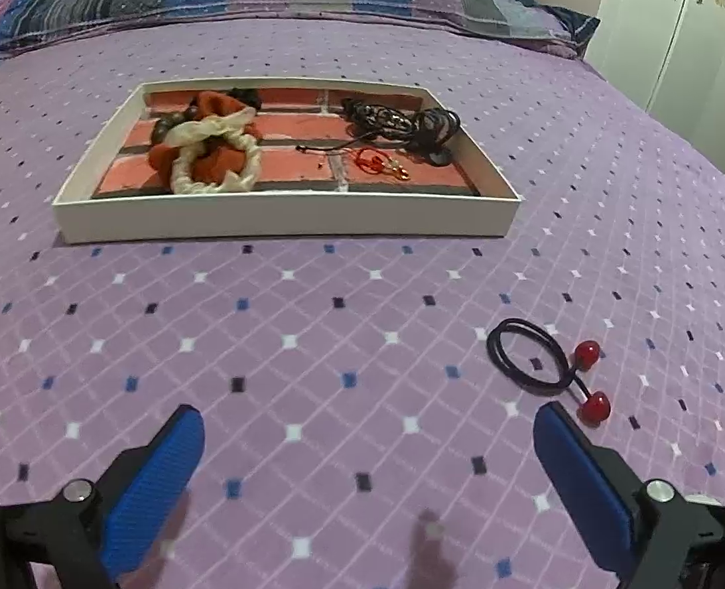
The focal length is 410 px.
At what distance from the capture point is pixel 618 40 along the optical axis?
1.00 meters

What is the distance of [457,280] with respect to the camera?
10.05 inches

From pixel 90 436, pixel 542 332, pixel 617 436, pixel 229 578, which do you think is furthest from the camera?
pixel 542 332

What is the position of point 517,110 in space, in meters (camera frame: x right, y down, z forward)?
(0.225, -0.268, 0.523)

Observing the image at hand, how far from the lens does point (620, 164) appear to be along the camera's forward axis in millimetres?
462

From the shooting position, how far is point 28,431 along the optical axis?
0.455ft

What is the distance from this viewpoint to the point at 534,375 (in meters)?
0.21

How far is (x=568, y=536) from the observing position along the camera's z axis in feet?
0.47

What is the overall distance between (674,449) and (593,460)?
0.17 meters

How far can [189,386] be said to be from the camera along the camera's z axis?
0.574ft

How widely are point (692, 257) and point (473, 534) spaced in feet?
1.25

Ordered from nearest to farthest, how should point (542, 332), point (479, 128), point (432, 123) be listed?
point (542, 332)
point (432, 123)
point (479, 128)

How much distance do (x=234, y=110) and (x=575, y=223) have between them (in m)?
0.31

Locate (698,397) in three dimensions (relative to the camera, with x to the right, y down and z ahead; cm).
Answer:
(22.9, 7.2, 20.2)

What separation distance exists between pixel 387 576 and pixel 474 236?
0.24m

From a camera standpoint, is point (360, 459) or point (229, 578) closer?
point (229, 578)

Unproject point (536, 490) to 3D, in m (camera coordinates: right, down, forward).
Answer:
(0.079, 0.090, 0.159)

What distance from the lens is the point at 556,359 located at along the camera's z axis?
217mm

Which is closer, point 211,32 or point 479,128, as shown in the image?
point 479,128

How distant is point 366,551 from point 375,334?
11.0 centimetres

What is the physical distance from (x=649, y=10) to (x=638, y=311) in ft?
4.72

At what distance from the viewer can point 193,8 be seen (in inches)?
30.30

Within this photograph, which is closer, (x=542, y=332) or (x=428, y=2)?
(x=542, y=332)
